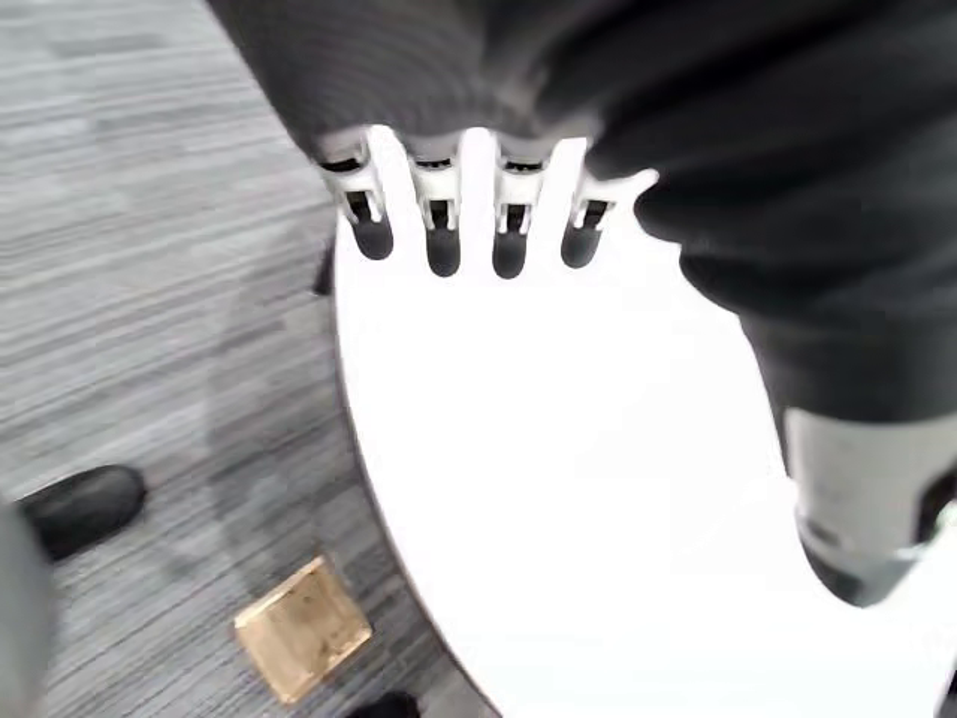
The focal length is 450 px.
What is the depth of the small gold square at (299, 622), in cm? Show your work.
Real size ~ 11.3 cm
Edge pixels: (274, 588), (333, 669)
Size in the image = sqrt((333 - 274)**2 + (669 - 588)**2) = 100 px
Depth = focal length * real size / size in the image = 450 * 11.3 / 100 = 50.9 cm
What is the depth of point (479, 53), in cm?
6.1
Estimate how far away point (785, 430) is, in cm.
8.6
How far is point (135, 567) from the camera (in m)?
0.484
